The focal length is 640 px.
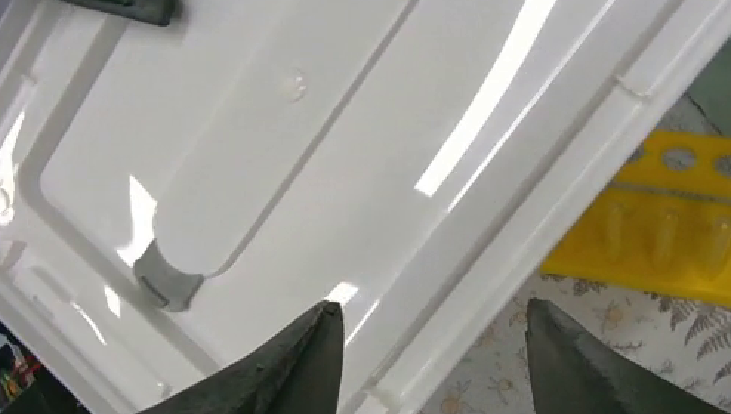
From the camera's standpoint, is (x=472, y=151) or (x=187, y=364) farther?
(x=187, y=364)

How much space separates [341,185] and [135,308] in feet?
0.311

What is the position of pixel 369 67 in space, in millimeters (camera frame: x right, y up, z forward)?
(2, 47, 220)

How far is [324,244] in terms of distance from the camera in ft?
0.742

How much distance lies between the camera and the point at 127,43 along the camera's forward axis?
10.31 inches

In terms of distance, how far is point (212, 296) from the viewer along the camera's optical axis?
24.7cm

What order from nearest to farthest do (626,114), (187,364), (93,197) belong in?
(626,114) < (187,364) < (93,197)

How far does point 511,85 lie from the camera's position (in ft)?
0.650

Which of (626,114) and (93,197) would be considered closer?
(626,114)

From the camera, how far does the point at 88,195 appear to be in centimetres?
26.9

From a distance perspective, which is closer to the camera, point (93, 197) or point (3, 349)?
point (93, 197)

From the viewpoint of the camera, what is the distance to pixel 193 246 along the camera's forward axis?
0.249 metres

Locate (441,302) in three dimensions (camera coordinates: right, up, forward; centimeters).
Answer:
(2.5, -3.1, 20.5)

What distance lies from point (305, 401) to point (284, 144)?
137 mm

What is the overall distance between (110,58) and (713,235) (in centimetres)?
33.8

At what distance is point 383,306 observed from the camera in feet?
0.707

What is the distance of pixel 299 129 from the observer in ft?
0.757

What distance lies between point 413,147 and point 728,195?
0.255 m

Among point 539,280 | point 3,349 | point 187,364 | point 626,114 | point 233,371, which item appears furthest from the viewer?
point 3,349

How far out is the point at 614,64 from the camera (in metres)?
0.183

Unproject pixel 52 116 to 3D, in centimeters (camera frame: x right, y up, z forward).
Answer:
(-12.3, 3.6, 26.9)

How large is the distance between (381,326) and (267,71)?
0.099m

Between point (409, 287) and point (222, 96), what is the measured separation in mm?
100
